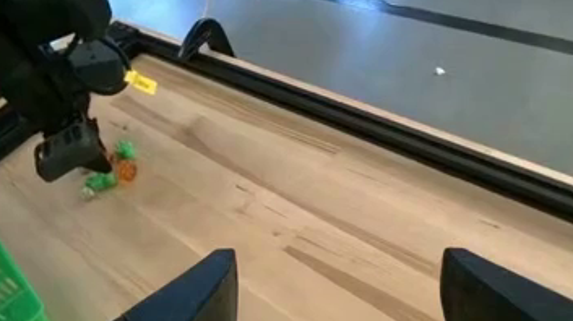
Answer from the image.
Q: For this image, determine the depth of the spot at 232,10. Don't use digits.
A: two hundred sixty-four centimetres
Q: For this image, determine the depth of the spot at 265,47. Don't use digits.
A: two hundred thirty-four centimetres
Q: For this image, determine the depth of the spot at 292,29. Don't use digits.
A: two hundred thirty-eight centimetres
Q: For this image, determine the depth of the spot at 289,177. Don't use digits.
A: fifty-one centimetres
